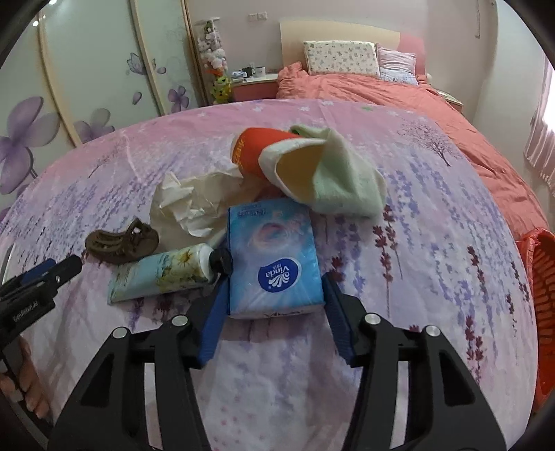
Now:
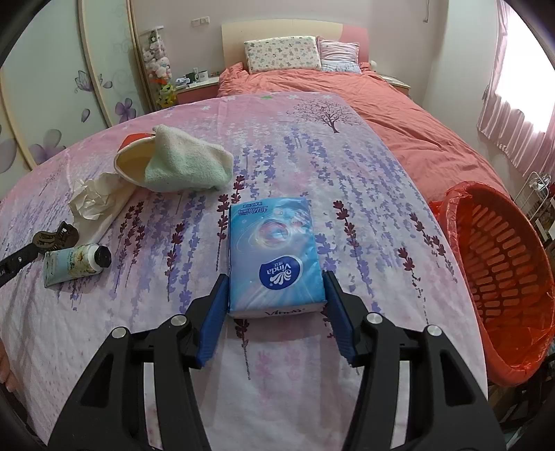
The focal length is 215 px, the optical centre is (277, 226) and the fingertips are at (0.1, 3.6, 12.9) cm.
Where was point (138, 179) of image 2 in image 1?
[298, 193]
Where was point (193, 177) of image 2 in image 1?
[365, 203]
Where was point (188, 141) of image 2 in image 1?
[356, 156]
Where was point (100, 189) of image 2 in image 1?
[210, 194]
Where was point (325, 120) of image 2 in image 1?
[434, 148]
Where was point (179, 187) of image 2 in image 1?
[344, 211]
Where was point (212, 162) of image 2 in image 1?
[376, 187]
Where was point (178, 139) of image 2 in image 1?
[350, 153]
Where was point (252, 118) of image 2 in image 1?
[366, 132]
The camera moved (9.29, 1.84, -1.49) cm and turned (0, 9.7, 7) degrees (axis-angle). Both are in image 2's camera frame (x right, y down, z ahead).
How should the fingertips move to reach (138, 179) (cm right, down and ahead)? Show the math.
Same point in image 1: (298, 193)
Lens distortion: too large to triangulate
Estimated depth ≈ 13.6 cm
Right of the camera ≈ -10.6 cm
Down from the camera ≈ -3.5 cm
Offset = (right, down, depth) - fingertips = (-10.6, -3.5, 13.6) - (0.1, 3.6, 12.9) = (-10.7, -7.1, 0.7) cm
Between the fingers? no
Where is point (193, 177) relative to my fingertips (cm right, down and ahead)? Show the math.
Same point in image 1: (365, 203)
Lens distortion: too large to triangulate
Estimated depth ≈ 15.0 cm
Right of the camera ≈ -6.3 cm
Down from the camera ≈ -3.7 cm
Offset = (right, down, depth) - fingertips = (-6.3, -3.7, 15.0) - (0.1, 3.6, 12.9) = (-6.4, -7.3, 2.1) cm
Between the fingers? no
